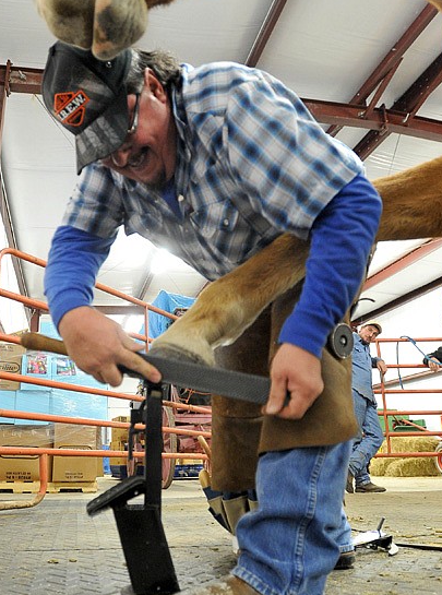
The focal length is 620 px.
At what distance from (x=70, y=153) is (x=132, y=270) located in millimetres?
4395

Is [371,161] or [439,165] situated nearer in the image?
[439,165]

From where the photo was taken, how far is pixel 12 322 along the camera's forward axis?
37.6 feet

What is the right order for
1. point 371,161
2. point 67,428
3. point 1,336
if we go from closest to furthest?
point 1,336 → point 67,428 → point 371,161

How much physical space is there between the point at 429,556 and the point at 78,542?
3.69 ft

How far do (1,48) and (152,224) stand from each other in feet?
15.7

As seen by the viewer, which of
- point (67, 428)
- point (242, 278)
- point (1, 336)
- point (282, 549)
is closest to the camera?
point (282, 549)

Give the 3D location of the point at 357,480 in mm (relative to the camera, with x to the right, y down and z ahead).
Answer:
(1149, 1549, 5401)

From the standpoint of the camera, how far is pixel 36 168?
7.41 meters

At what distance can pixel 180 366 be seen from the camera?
1.00 metres

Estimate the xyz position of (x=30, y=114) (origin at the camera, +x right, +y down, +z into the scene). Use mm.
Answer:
(-2013, -1934, 6317)

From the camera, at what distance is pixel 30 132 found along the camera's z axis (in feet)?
21.8

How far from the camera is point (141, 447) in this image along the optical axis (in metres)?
5.47

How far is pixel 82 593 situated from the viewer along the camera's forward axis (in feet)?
4.26

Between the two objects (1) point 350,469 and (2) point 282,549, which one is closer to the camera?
(2) point 282,549

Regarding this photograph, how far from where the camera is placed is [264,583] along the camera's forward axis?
1013 millimetres

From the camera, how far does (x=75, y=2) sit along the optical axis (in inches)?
40.3

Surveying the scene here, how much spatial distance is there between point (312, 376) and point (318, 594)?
363 millimetres

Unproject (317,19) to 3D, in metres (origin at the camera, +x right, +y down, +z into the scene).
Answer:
(0.85, -2.47, 5.42)

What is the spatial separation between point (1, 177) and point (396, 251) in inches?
274

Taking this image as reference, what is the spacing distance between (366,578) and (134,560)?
70cm

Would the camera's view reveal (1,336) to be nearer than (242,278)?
No

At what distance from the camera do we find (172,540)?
2219mm
